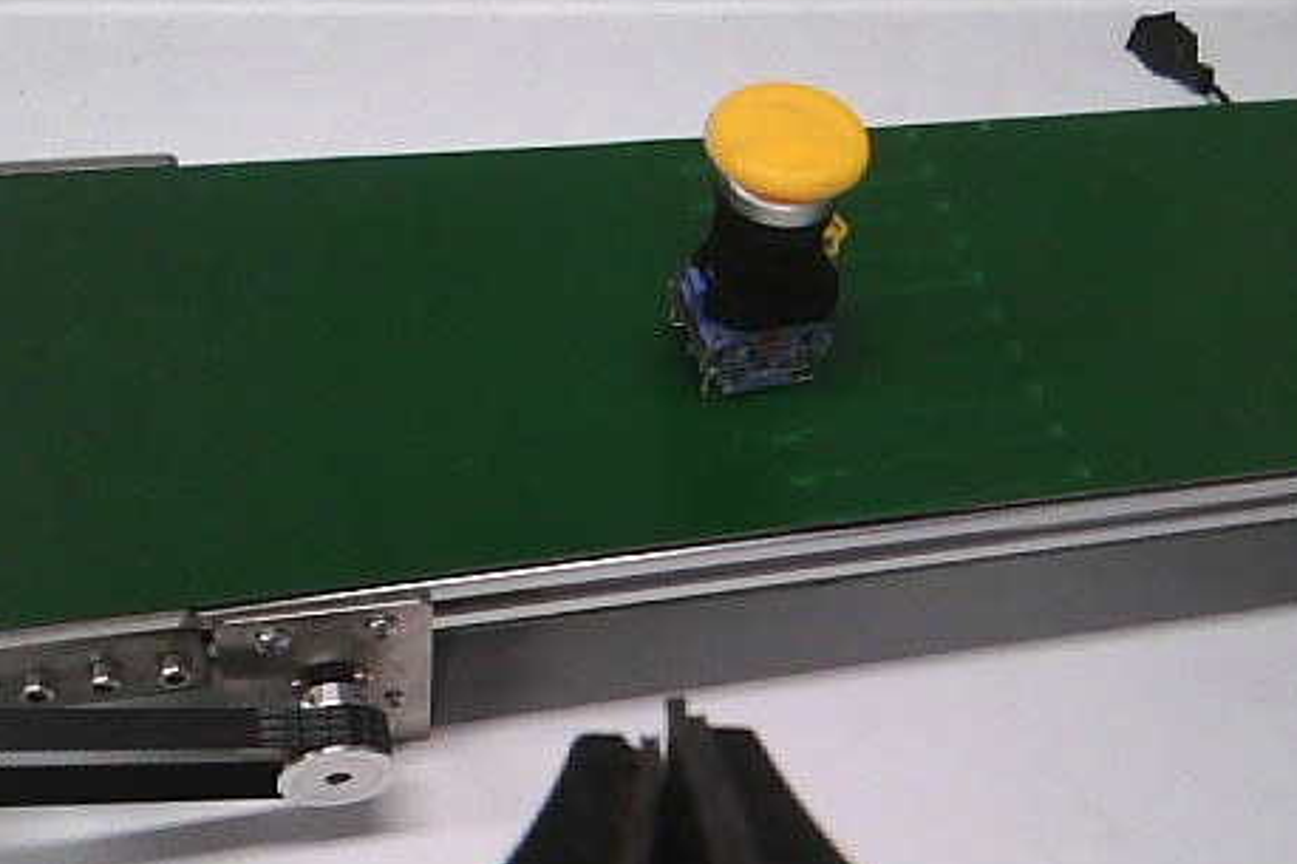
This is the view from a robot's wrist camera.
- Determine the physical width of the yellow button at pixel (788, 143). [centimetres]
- A grasp on the yellow button at pixel (788, 143) requires a jaw opening of about 3.7 centimetres.
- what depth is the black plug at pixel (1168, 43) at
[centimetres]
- The z-distance from the camera to the black plug at pixel (1168, 43) is 59.2 centimetres.
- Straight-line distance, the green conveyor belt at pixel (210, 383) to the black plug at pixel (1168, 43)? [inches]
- The distance separating the green conveyor belt at pixel (210, 383) and the black plug at pixel (1168, 43) is roughly 17.3 inches.
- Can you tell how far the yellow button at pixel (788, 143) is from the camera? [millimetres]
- The yellow button at pixel (788, 143) appears at a camera distance of 315 millimetres.
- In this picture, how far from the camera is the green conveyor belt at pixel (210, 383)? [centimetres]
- The depth of the green conveyor belt at pixel (210, 383) is 35.1 centimetres.
